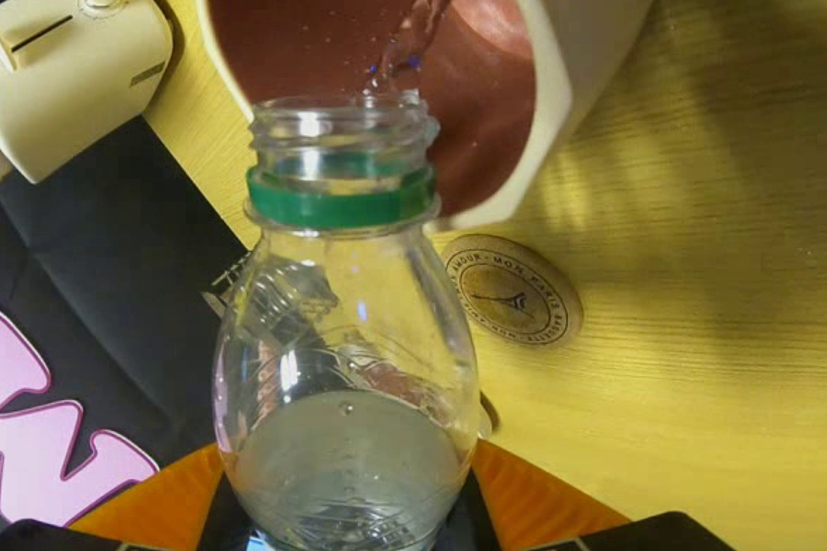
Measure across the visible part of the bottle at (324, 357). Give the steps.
Physical span: about 5.0 cm
Endpoints: (214, 366), (472, 346)
Span in pixels = sqrt((472 - 214)^2 + (366 - 346)^2) = 259 px
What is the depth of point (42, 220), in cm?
52.4
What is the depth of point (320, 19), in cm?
10.5
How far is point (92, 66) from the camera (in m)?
0.25
